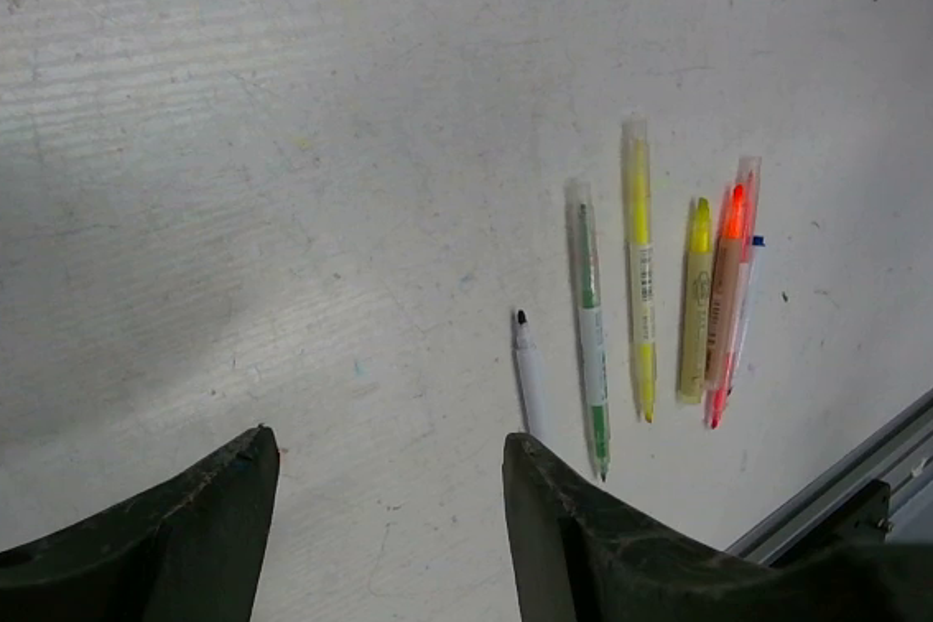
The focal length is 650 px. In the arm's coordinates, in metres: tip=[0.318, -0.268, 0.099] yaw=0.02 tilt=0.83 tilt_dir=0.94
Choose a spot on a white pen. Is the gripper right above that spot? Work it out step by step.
White pen: pixel (530, 366)
Where the gripper would land: (259, 371)
Gap right in the image ≈ 0.118 m
Gap up in the image ≈ -0.012 m
Image right, in the arm's axes = (cos(yaw), sin(yaw)) = (cos(0.02), sin(0.02)) = (1.000, 0.020)
Image up, in the arm's axes = (-sin(yaw), cos(yaw)) = (-0.020, 1.000)
Move = gap right × image right + gap up × image up = 0.118 × (1.000, 0.020) + (-0.012) × (-0.020, 1.000) = (0.118, -0.010) m
New position = tip + move = (0.318, -0.268) + (0.118, -0.010) = (0.436, -0.278) m
Length of the move = √(0.118² + (-0.010)²) = 0.118 m
Lined up (within 0.02 m)? 0.118 ≥ 0.02, so no
